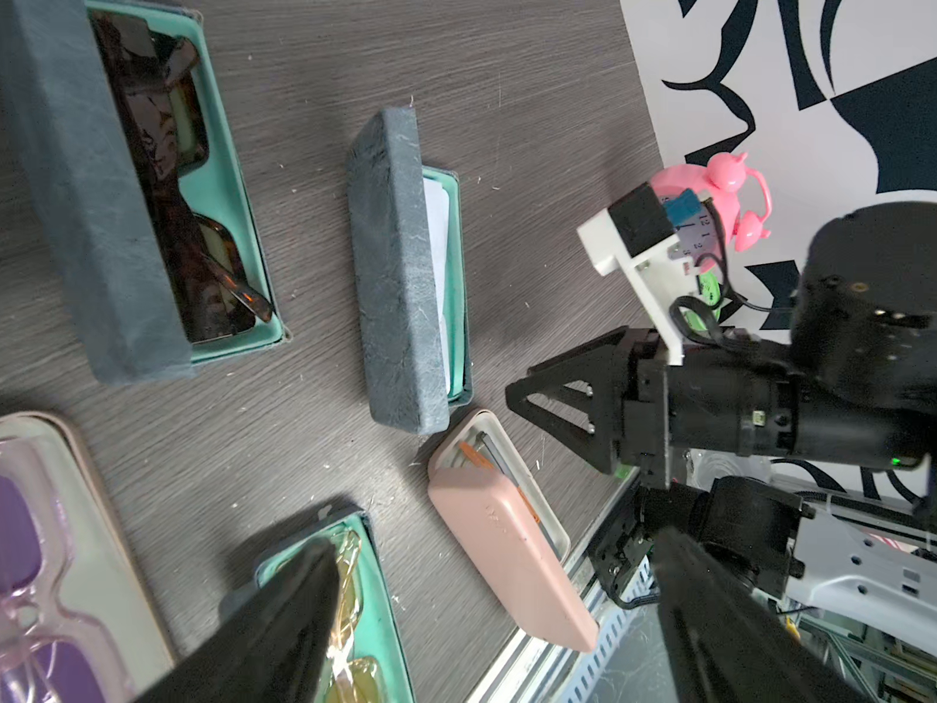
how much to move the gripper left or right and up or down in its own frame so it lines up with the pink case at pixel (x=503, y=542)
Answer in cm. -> 0.9 centimeters to the right, then 13.9 centimeters down
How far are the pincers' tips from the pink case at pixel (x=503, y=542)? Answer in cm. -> 17.8 centimeters
